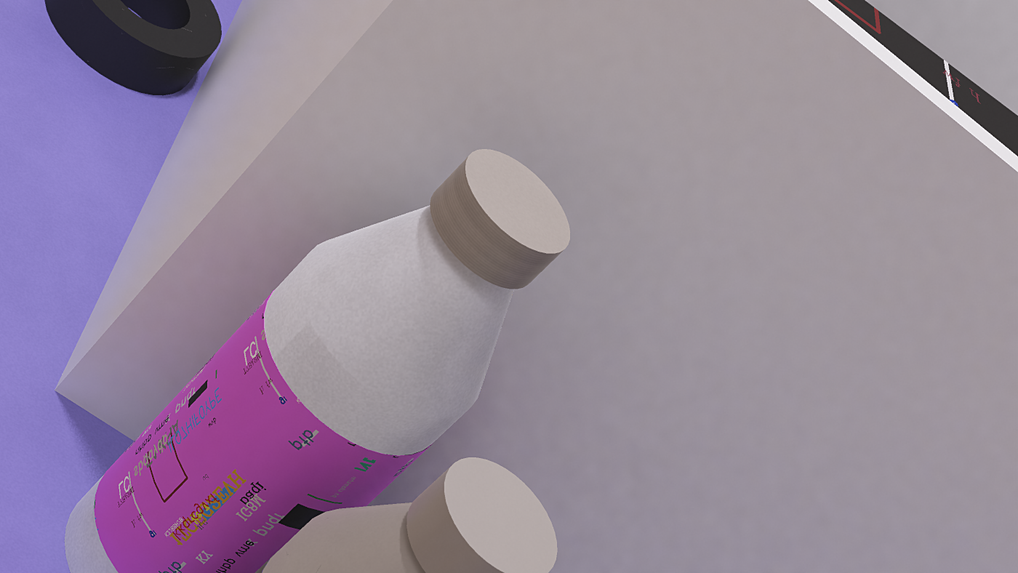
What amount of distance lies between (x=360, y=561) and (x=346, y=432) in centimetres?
4.5

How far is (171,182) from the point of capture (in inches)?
22.77

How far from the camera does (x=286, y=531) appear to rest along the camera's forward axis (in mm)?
459

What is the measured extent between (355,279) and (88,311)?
0.490 feet

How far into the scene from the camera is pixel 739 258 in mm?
476

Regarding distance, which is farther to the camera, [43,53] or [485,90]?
[43,53]

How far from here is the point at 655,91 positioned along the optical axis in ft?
1.482

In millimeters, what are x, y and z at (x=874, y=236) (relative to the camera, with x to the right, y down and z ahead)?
(89, -12, 468)

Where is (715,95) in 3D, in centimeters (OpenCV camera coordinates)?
(4.9, -4.5, 45.1)

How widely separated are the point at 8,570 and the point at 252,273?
0.096 m

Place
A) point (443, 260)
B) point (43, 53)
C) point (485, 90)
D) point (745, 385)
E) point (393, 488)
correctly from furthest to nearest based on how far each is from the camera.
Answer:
point (43, 53), point (393, 488), point (745, 385), point (485, 90), point (443, 260)

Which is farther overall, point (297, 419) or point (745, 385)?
point (745, 385)

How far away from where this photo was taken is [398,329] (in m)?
0.427

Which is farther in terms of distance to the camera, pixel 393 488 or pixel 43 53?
pixel 43 53

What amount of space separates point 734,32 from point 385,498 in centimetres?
17.3

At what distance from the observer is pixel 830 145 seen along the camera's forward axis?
45.5 cm

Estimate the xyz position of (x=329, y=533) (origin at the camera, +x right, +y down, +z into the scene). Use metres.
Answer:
(-0.039, 0.053, 0.410)

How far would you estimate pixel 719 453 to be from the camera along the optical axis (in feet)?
1.681

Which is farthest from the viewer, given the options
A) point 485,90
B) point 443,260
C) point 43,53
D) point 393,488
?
point 43,53

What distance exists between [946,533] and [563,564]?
106 millimetres

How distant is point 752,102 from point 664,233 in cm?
4.3

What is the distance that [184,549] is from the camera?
1.525 ft

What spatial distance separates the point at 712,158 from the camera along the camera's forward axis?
46.0cm
